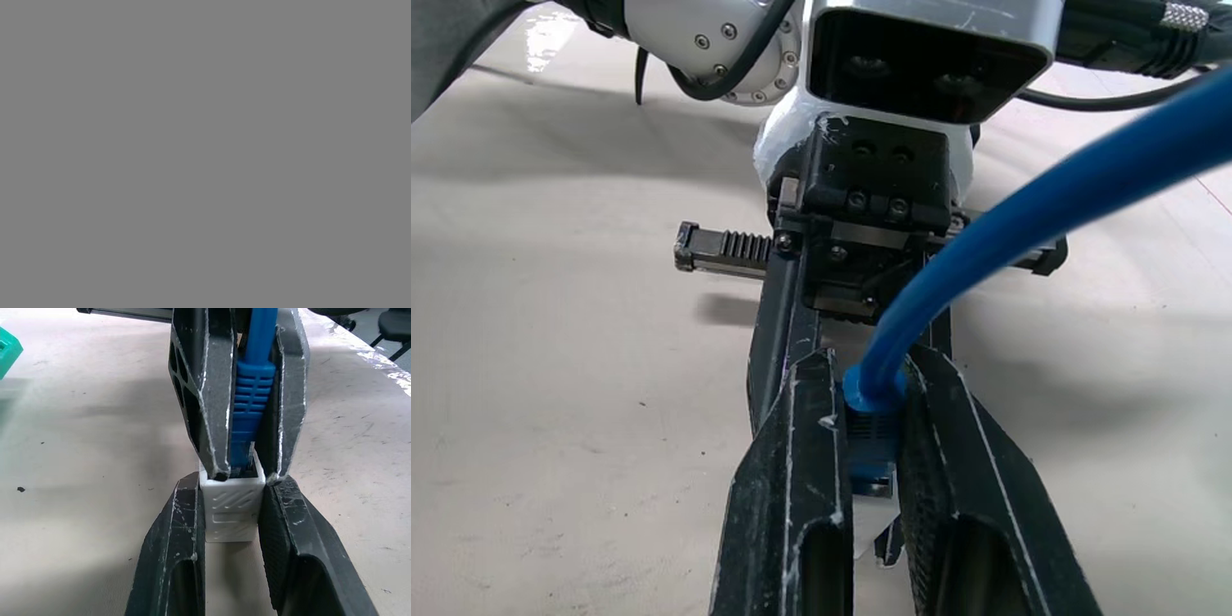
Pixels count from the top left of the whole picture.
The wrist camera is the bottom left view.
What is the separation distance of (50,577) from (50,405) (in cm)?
10.5

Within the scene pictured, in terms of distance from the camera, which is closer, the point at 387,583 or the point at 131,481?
the point at 387,583

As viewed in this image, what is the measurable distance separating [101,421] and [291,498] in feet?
0.363

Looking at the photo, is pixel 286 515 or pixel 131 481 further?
pixel 131 481

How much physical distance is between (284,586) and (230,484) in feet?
0.101

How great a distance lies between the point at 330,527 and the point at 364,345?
227 millimetres

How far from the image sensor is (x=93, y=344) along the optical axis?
20.8 cm

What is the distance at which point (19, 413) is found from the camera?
5.65 inches

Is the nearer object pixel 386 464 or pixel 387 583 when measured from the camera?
pixel 387 583

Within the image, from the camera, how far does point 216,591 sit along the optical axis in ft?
0.269

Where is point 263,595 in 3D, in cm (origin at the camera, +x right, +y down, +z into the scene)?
(1.9, 4.3, 8.1)

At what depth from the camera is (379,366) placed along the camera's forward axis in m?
0.195

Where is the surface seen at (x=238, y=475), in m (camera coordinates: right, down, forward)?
(0.011, 0.004, 0.085)

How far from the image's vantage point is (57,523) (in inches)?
3.84

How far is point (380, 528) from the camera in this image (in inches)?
3.86

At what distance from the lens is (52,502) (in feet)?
0.339

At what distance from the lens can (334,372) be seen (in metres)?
0.186

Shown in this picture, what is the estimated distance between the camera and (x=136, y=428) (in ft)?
0.438

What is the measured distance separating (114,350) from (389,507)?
209 millimetres

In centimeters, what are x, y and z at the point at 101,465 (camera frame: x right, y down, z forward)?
(-4.8, 0.1, 11.6)

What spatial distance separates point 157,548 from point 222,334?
5.7 centimetres

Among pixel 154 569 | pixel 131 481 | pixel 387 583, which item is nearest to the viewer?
pixel 154 569

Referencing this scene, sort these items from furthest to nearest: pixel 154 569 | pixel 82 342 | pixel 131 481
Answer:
1. pixel 82 342
2. pixel 131 481
3. pixel 154 569
